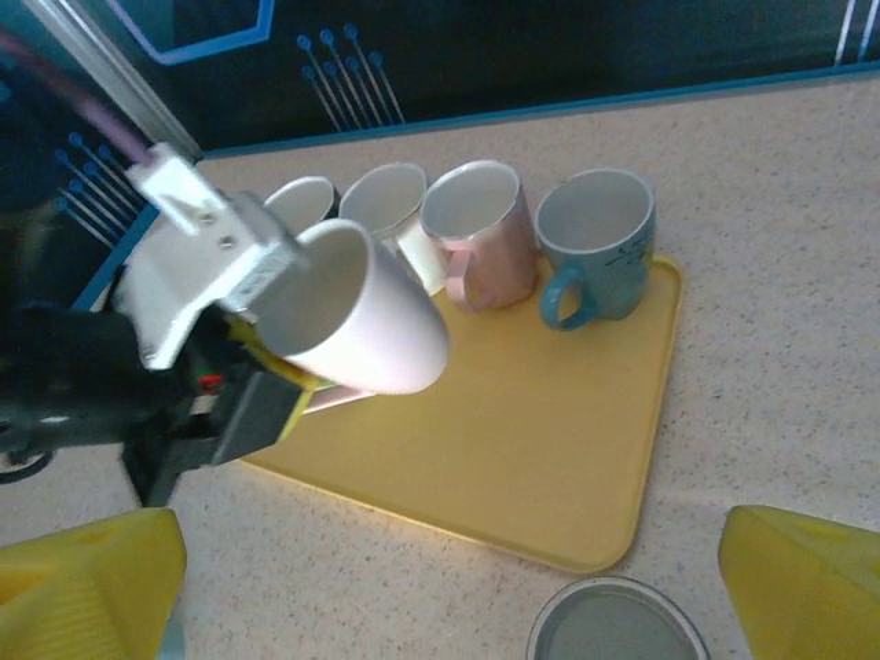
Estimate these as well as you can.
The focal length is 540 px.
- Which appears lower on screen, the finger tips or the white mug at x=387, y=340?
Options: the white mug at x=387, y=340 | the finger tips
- the finger tips
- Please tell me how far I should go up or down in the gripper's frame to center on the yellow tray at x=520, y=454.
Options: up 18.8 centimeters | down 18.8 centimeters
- down 18.8 centimeters
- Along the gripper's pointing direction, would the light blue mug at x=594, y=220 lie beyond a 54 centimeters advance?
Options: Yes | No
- No
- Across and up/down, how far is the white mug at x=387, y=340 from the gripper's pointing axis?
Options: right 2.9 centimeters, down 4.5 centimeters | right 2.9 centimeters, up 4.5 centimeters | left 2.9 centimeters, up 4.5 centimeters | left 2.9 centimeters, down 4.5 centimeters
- left 2.9 centimeters, down 4.5 centimeters
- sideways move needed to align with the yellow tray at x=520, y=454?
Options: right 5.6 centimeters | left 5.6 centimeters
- right 5.6 centimeters
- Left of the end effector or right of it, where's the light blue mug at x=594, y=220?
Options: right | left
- right
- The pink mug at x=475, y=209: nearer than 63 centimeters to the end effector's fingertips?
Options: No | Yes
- Yes
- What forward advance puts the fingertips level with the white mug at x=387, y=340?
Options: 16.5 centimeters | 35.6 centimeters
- 16.5 centimeters
